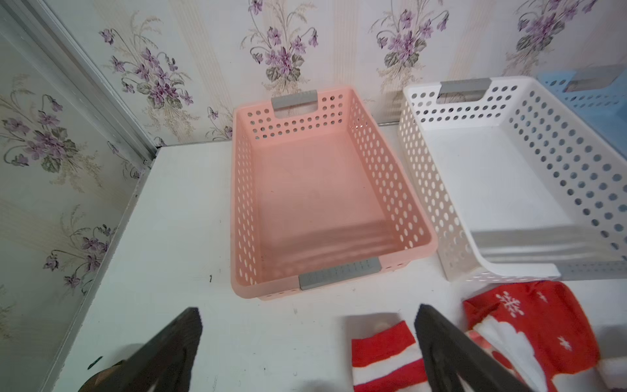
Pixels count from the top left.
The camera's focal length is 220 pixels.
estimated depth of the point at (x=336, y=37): 14.1 in.
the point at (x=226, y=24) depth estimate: 13.2 in.
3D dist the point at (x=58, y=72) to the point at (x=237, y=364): 18.3 in.
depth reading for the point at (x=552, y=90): 14.6 in.
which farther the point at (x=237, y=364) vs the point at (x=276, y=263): The point at (x=276, y=263).
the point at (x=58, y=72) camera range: 13.0 in.
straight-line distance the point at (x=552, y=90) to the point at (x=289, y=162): 18.1 in.
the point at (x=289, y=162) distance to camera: 15.8 in.
